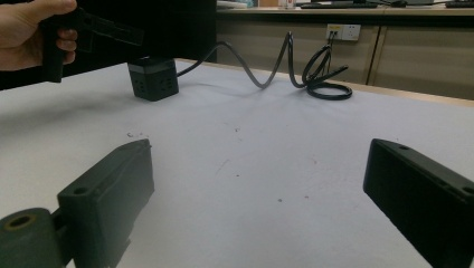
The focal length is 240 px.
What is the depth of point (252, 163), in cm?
24.0
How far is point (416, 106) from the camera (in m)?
0.341
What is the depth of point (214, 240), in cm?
16.6
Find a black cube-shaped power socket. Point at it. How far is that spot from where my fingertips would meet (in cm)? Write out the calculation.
Where the fingertips would meet: pixel (255, 147), depth ≈ 11.2 cm
Black cube-shaped power socket: pixel (152, 70), depth ≈ 37.0 cm
Forward = object depth - fingertip depth = 37.0 - 11.2 = 25.8 cm
Right of the fingertips ≈ -13.7 cm
Down from the fingertips ≈ -10.2 cm
Total distance = √(forward² + right² + down²) = √(25.8² + (-13.7)² + (-10.2)²) = 30.9 cm
